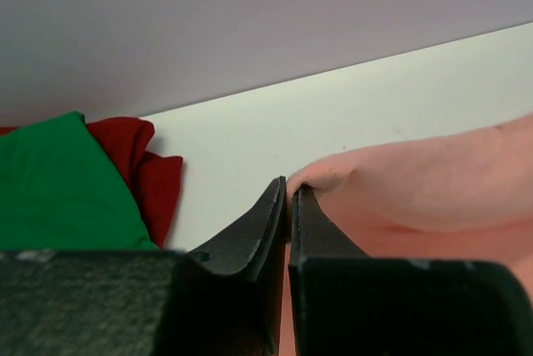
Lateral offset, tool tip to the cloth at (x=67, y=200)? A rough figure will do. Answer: left 0.23 m
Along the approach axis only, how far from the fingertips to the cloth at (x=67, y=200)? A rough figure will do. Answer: 0.11 m
